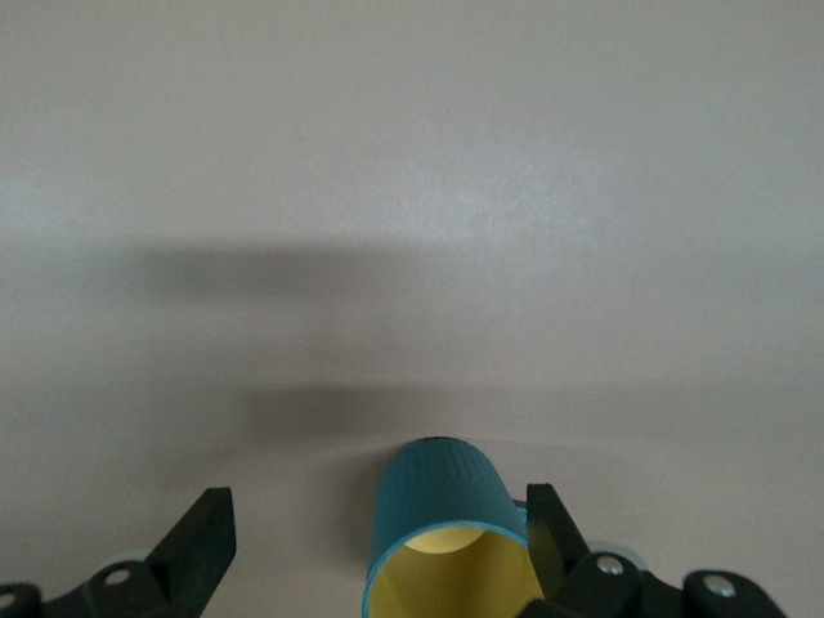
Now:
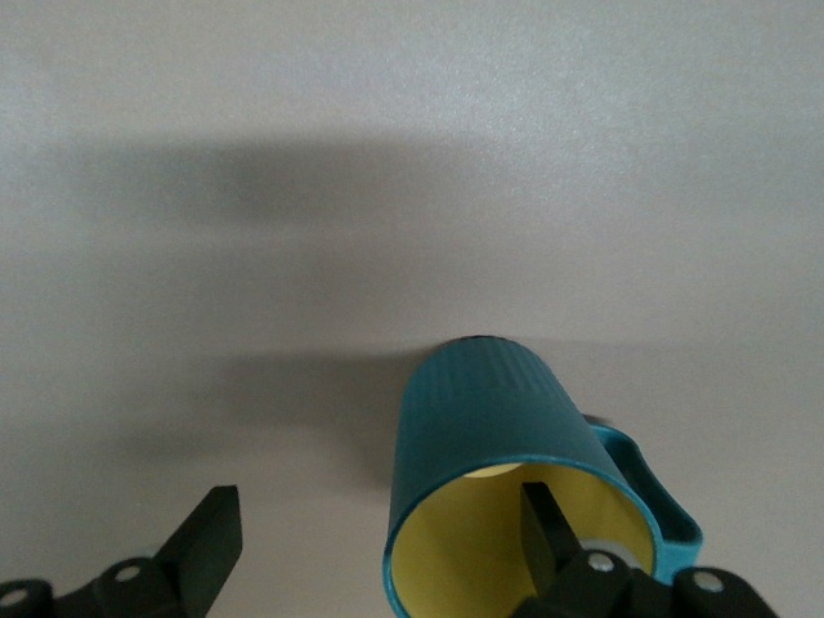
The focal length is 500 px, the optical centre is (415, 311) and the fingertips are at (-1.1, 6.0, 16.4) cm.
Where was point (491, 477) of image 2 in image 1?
[447, 551]
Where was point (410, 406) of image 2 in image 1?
[383, 487]
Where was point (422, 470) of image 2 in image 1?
[392, 530]
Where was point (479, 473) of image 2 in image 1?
[435, 538]
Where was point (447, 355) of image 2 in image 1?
[412, 450]
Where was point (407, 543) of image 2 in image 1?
[380, 595]
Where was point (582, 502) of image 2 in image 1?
[512, 573]
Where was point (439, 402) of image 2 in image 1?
[405, 481]
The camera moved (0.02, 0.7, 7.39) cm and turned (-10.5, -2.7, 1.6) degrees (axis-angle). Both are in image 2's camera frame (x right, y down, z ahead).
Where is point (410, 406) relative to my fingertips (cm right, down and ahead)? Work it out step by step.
In image 1: (383, 487)
Lens distortion: small, but there's too little parallax to triangulate reliably
Depth ≈ 19.6 cm
Right of the camera = (x - centre x) * depth / focal length = (410 - 415) * 19.6 / 500 = -0.2 cm
Down from the camera = (y - centre y) * depth / focal length = (406 - 311) * 19.6 / 500 = 3.7 cm
Offset = (right, down, depth) - fingertips = (-0.2, 3.7, 19.6) - (-1.1, 6.0, 16.4) = (0.9, -2.3, 3.2) cm
Between the fingers? no
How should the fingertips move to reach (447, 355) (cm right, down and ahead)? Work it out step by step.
In image 1: (412, 450)
Lens distortion: small
With the camera's turn undone = (412, 450) rotated by (10.5, 2.7, -1.6) degrees = (438, 355)
Disparity in x = 438 - 447 = -9 px, too small to triangulate
Depth ≈ 20.7 cm
Right of the camera = (x - centre x) * depth / focal length = (447 - 415) * 20.7 / 500 = 1.3 cm
Down from the camera = (y - centre y) * depth / focal length = (355 - 311) * 20.7 / 500 = 1.8 cm
Offset = (right, down, depth) - fingertips = (1.3, 1.8, 20.7) - (-1.1, 6.0, 16.4) = (2.4, -4.2, 4.3) cm
Between the fingers? no
